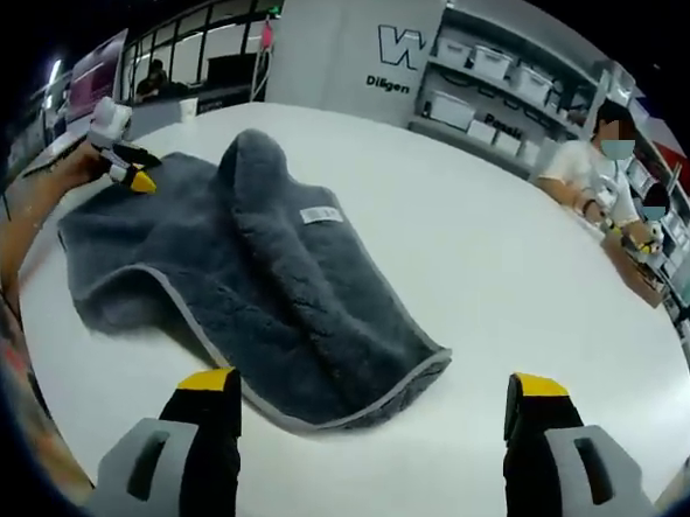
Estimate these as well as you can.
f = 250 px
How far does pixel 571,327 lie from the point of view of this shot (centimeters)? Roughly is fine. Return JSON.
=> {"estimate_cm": 23}
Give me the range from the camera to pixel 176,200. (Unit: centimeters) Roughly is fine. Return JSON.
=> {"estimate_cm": 29}
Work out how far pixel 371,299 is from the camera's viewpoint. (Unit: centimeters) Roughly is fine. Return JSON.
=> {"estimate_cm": 22}
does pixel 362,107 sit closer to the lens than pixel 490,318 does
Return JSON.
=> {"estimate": false}
